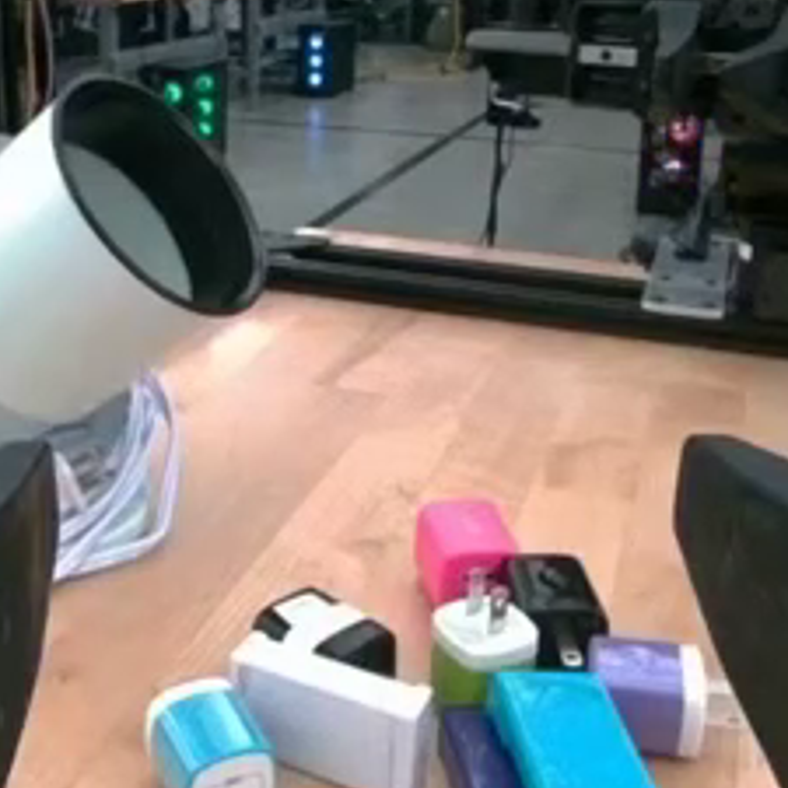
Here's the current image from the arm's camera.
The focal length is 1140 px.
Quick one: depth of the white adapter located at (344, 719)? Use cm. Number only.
34.3
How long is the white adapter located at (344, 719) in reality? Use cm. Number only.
6.4
